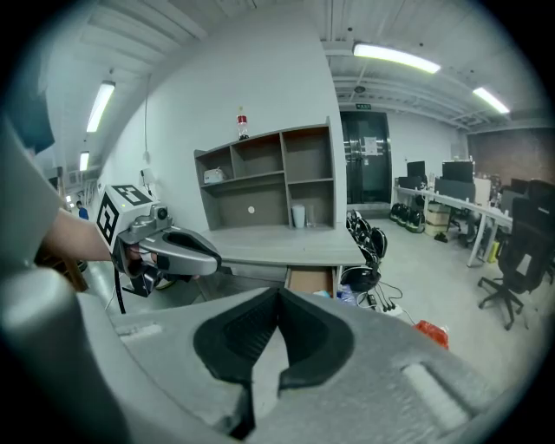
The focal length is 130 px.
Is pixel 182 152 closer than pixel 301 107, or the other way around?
pixel 301 107

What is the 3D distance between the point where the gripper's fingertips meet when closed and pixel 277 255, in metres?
0.428

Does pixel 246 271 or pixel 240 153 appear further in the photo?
pixel 246 271

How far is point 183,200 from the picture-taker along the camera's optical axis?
3.537 ft

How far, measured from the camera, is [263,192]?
0.885 metres

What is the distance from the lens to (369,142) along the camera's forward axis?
100.90 inches

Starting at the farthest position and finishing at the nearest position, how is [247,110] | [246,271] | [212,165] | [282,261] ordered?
[246,271], [212,165], [247,110], [282,261]

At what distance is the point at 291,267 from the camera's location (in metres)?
0.559

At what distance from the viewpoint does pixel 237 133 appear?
2.555 ft

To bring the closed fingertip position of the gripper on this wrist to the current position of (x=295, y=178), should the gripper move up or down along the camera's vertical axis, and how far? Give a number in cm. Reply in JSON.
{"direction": "up", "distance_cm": 33.1}

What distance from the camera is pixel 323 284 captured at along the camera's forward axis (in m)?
0.509

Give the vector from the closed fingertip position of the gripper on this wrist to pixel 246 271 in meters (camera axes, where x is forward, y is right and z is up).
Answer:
(0.972, -0.277, -0.373)

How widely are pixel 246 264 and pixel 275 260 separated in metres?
0.153

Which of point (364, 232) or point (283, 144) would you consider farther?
point (364, 232)

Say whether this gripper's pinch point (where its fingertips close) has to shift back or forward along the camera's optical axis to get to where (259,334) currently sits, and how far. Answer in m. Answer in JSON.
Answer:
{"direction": "back", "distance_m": 0.031}

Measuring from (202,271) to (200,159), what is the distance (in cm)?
96.5

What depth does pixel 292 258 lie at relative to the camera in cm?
48.9

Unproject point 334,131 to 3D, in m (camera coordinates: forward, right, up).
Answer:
(0.649, 0.323, 0.539)

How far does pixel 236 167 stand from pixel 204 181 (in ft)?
0.968

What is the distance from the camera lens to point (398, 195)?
2.676 m

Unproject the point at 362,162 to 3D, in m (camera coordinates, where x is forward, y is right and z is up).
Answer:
(2.759, 2.059, 1.487)

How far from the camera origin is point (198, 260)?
139mm

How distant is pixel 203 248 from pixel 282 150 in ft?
2.119

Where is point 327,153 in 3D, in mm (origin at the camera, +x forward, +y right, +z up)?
(694, 281, 410)

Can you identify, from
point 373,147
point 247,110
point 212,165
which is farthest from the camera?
point 373,147

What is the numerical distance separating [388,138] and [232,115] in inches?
147.67

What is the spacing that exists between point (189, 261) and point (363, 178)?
3698mm
